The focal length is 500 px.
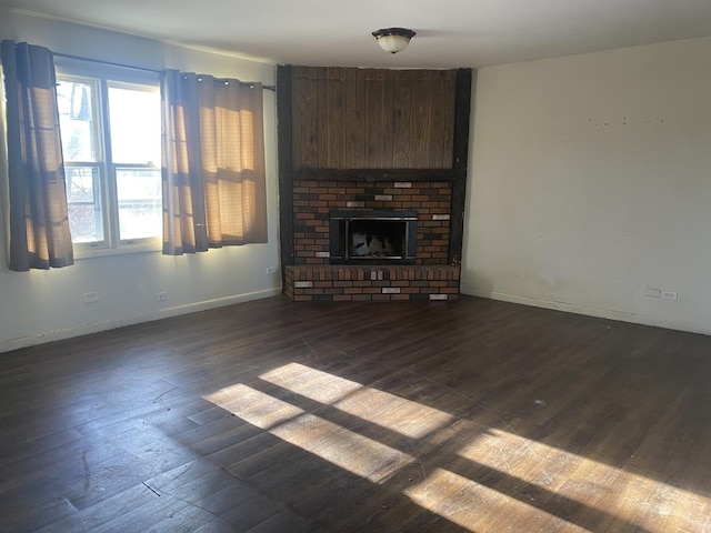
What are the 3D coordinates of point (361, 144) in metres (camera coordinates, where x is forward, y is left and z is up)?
(5.42, -0.07, 1.31)

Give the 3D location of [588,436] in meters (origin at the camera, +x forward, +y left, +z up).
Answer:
(2.58, -1.20, -0.88)

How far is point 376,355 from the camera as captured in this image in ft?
12.2

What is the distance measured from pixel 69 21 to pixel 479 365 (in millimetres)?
3939

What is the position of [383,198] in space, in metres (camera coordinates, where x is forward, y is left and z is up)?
(5.58, -0.31, 0.76)

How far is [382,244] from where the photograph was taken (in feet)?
18.8

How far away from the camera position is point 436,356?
371 cm

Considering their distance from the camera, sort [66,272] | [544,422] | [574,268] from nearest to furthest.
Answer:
[544,422] < [66,272] < [574,268]

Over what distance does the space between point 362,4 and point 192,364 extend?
2697mm

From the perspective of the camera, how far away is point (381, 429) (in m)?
2.64

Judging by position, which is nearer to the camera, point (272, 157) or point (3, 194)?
point (3, 194)

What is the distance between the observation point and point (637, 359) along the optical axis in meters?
3.73

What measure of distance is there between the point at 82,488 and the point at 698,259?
15.5 feet

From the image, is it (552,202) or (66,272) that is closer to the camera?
(66,272)

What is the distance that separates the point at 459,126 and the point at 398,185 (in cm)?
92

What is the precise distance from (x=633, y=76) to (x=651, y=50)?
23cm

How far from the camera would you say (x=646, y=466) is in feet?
7.60

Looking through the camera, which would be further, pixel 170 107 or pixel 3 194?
pixel 170 107

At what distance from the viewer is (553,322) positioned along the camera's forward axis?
4672 mm

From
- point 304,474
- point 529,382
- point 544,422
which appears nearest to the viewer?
point 304,474

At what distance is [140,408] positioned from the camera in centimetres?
283

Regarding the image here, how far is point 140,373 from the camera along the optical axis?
3320mm

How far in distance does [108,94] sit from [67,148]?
0.55 meters
